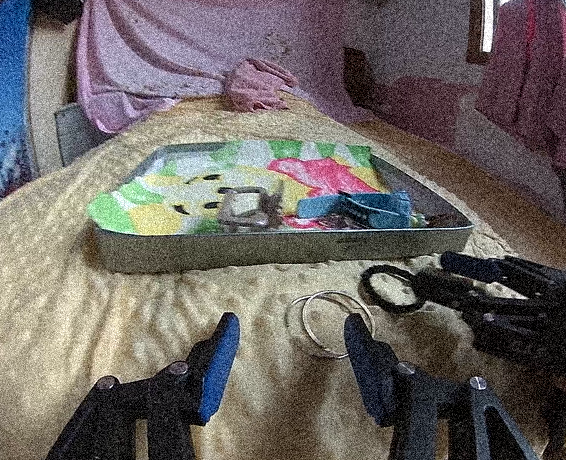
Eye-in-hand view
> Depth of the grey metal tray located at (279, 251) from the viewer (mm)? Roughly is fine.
170
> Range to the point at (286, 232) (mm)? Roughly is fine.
164
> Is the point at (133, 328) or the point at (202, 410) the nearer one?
point at (202, 410)
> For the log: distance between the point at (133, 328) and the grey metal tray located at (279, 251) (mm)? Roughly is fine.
104
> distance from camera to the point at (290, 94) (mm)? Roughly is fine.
1115
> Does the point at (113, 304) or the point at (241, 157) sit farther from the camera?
point at (241, 157)
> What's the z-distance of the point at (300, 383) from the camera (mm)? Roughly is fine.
104
